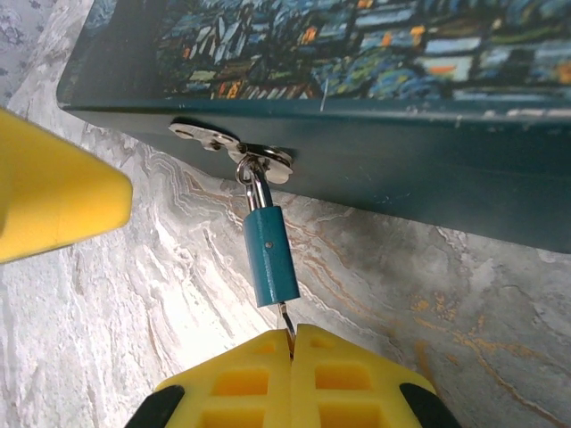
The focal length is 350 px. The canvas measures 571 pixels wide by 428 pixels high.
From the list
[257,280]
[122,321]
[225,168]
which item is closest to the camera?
[257,280]

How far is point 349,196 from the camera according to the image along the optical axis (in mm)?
115

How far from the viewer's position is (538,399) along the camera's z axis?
0.280 ft

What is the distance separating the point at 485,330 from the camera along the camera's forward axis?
3.76 inches

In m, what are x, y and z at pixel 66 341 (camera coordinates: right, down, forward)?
(-0.141, 0.082, 0.220)

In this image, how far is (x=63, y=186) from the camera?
99mm

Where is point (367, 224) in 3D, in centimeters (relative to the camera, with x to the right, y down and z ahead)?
(2.9, 0.4, 12.5)

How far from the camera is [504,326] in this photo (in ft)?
0.31

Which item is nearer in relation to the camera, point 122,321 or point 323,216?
point 323,216

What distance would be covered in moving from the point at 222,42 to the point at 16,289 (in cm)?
32.2

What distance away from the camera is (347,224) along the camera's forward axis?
0.425 ft

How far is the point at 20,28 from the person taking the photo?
53.0 cm

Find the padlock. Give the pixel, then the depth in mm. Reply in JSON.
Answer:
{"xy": [270, 254], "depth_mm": 86}

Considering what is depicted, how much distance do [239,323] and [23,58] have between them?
630 mm

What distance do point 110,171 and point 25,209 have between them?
24 mm

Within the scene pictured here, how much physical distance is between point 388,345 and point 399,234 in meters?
0.04

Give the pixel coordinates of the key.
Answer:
[286,318]

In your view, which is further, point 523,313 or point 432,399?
point 523,313

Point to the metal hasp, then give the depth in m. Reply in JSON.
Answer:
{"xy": [234, 147], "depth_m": 0.083}

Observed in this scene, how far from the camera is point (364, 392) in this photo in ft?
0.20
